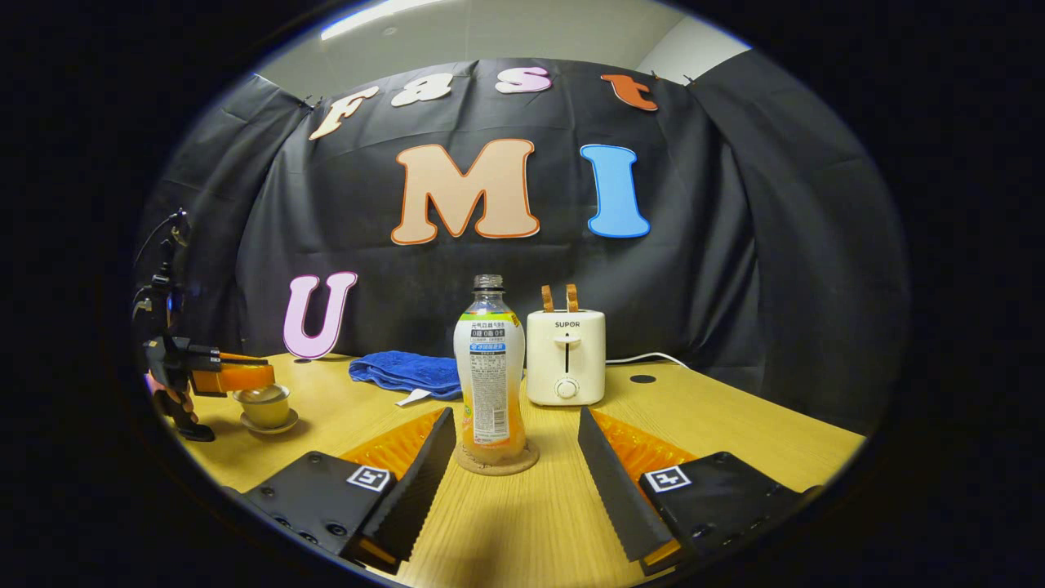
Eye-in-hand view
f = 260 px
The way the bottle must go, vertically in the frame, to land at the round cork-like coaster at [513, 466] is down.
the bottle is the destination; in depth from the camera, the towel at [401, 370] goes closer
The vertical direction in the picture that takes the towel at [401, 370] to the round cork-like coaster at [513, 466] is down.
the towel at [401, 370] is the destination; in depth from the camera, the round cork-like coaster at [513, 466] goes farther
